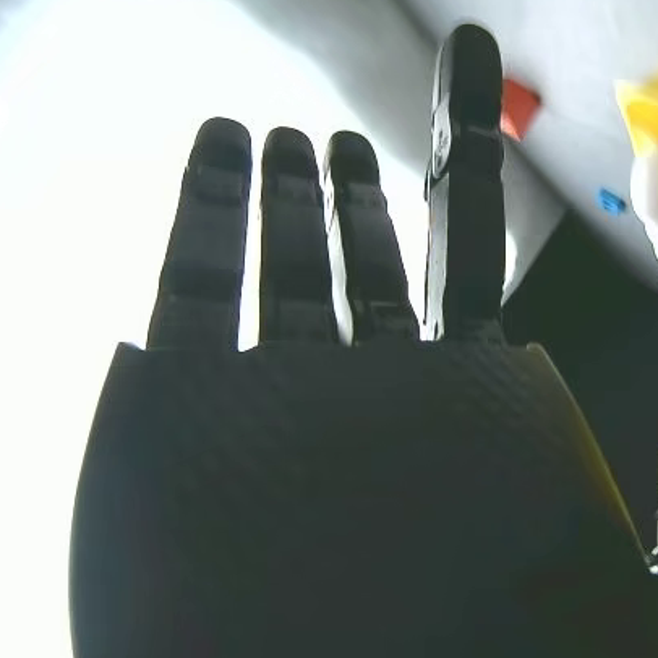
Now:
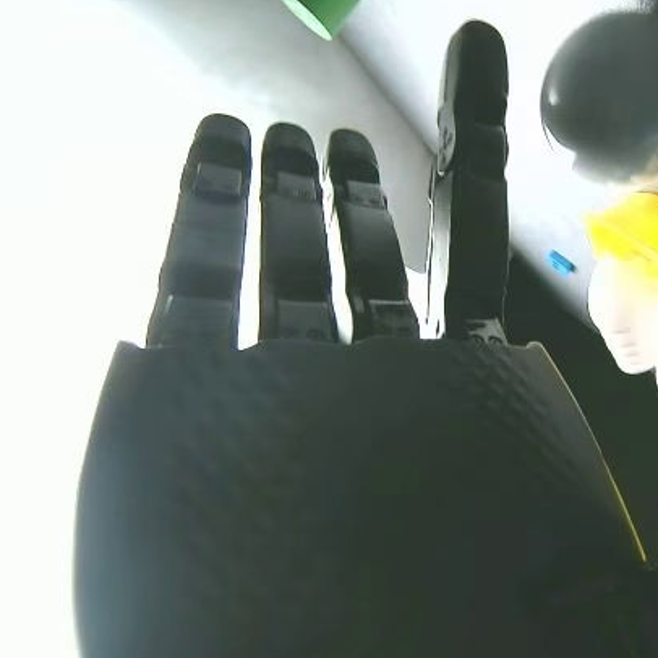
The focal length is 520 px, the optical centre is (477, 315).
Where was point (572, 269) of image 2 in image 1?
[623, 207]
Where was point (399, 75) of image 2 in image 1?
[440, 11]
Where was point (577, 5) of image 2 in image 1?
out of view
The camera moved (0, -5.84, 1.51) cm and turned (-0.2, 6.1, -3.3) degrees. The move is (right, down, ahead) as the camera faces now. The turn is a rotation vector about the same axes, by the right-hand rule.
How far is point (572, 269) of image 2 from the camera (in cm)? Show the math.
Match in image 1: (623, 207)
Lens distortion: small
Corrected for the turn = (623, 207) rotated by (0.2, -6.1, 3.3) degrees = (571, 215)
Disparity in y = 215 - 269 = -54 px
Pixels from centre = 215 - 315 = -100 px
Depth = (focal length · move down - pixels from centre · move ahead) / disparity = (520 · (-5.84) - (-100) · 1.51) / (-54) = (-3036.8 - (-151)) / (-54) = -2885.8 / (-54) = 53.4 cm
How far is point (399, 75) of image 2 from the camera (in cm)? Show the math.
Match in image 1: (440, 11)
Lens distortion: too large to triangulate
Depth by eye ≈ 33.5 cm
